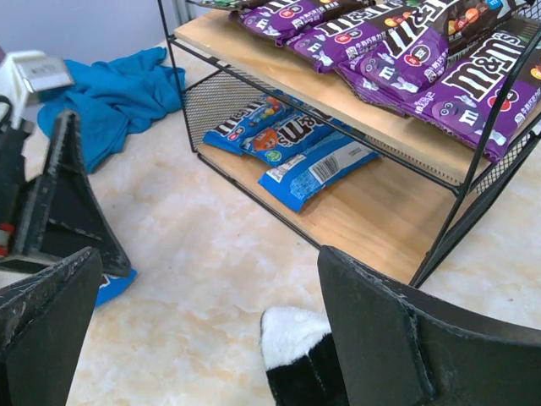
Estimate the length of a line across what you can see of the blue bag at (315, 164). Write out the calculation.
Real size: about 4.7 cm
Edges: (305, 150), (329, 185)
Apparent size = sqrt((329 - 305)^2 + (185 - 150)^2) = 42 px
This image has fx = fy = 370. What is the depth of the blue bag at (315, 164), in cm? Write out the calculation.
Distance from the camera = focal length * real size / apparent size = 370 * 4.7 / 42 = 41.4 cm
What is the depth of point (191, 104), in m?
0.55
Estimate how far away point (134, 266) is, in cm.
39.1
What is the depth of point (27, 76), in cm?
25.3
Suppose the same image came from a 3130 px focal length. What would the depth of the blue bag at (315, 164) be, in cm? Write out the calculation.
Distance from the camera = focal length * real size / apparent size = 3130 * 4.7 / 42 = 350.3 cm
